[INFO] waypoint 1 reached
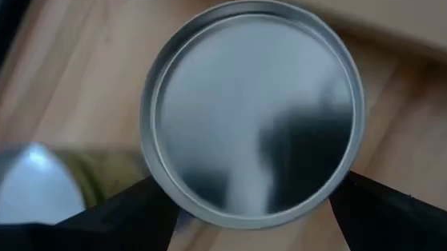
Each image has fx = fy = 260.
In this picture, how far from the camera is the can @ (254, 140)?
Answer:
7.7 cm
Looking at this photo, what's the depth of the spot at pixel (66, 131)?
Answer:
21.3 cm
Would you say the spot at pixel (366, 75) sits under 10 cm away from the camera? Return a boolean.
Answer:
false
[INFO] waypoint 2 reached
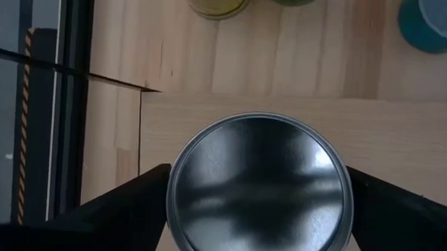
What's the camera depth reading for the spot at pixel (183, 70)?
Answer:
23.2 cm
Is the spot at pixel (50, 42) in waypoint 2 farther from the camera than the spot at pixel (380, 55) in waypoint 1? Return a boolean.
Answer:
true
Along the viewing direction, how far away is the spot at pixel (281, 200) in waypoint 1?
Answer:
7.3 cm
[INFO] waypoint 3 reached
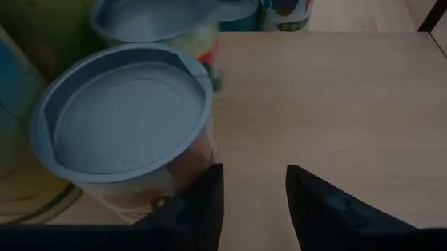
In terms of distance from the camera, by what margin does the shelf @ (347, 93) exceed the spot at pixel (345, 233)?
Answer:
11.3 cm
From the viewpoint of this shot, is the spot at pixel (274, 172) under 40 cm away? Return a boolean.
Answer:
true
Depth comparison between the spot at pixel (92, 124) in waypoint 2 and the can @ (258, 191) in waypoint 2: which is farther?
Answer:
the spot at pixel (92, 124) in waypoint 2
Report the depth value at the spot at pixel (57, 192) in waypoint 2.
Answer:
24.9 cm
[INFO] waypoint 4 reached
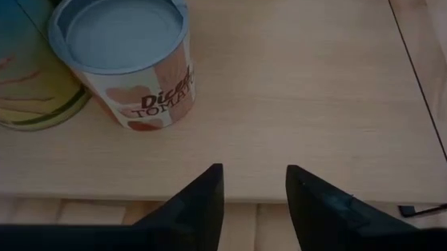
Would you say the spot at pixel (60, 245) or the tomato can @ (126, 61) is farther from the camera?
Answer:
the tomato can @ (126, 61)
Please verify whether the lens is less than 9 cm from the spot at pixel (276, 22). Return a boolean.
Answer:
false
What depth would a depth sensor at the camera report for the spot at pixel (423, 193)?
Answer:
14.9 cm
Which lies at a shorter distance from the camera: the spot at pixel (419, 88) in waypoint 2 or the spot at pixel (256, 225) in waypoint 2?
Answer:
the spot at pixel (256, 225) in waypoint 2
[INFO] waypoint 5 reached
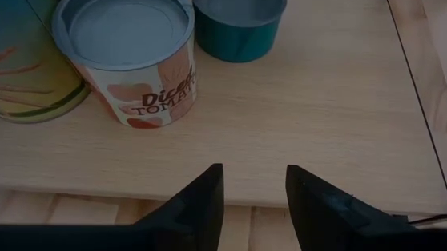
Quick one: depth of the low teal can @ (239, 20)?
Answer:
17.7 cm
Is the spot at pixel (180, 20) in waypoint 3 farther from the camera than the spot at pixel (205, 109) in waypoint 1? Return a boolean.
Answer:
true
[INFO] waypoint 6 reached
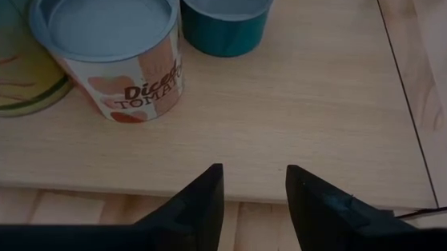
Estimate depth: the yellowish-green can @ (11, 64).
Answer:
13.7 cm
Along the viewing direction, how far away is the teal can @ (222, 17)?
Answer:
16.6 cm
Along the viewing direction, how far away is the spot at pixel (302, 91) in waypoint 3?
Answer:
17.6 cm
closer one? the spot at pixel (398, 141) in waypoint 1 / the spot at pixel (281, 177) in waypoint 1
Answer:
the spot at pixel (281, 177) in waypoint 1
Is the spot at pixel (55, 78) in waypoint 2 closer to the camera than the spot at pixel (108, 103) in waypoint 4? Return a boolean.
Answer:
false
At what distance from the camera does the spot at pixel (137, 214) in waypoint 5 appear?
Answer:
17.9 cm
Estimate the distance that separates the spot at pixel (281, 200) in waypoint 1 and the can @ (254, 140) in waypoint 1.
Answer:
1.9 cm
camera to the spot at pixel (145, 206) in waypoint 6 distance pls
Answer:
18.0 cm
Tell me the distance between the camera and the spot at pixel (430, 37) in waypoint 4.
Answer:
26.7 cm
